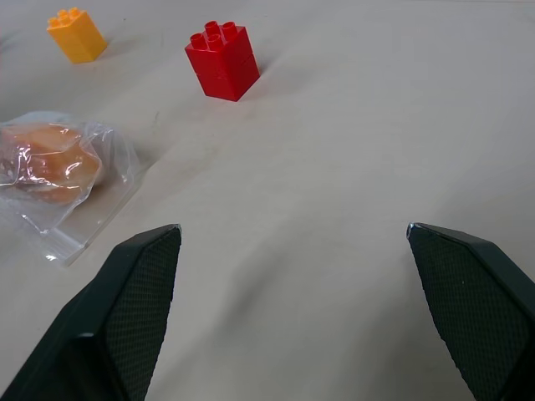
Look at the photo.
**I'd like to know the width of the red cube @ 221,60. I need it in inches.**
1.6

